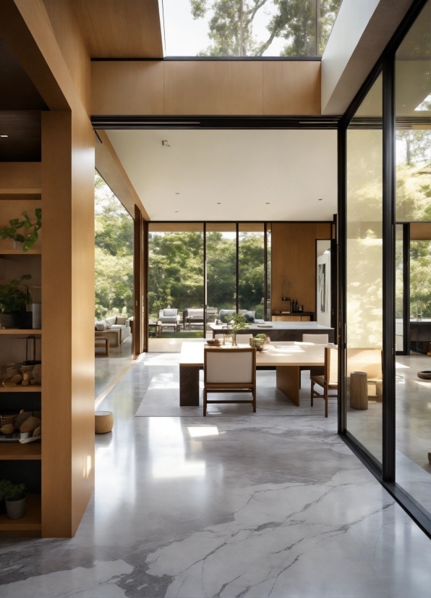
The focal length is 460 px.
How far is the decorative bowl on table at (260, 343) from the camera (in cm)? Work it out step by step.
Edge pixels: (249, 342), (270, 342)
True size ≈ 28.5 cm
Size in the image = 270 − 249 = 21 px
Depth = focal length × true size ÷ size in the image = 460 × 28.5 ÷ 21 = 624.3 cm
